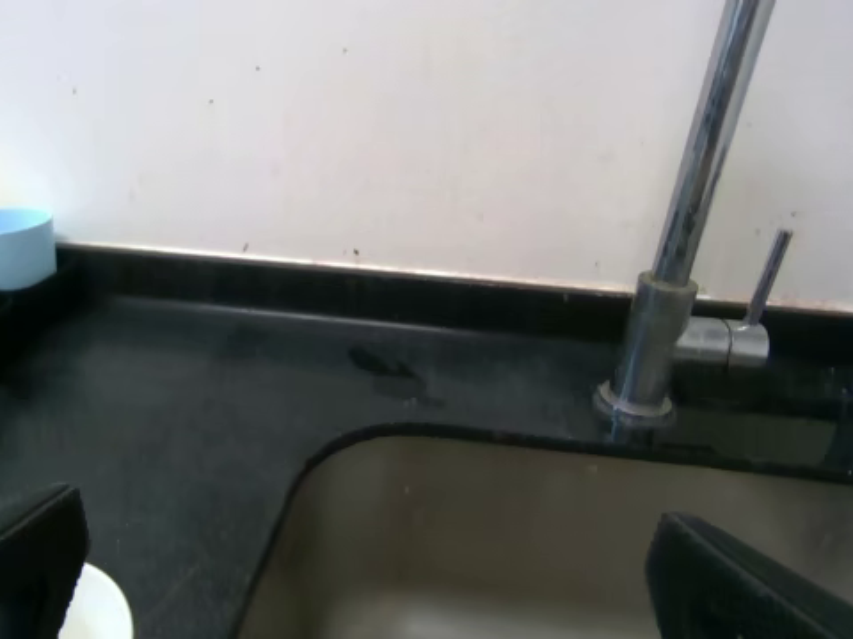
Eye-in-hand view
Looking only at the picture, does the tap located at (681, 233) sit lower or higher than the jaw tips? higher
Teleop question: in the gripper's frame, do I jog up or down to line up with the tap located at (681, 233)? down
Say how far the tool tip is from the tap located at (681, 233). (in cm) 33.7
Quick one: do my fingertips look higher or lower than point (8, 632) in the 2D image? higher
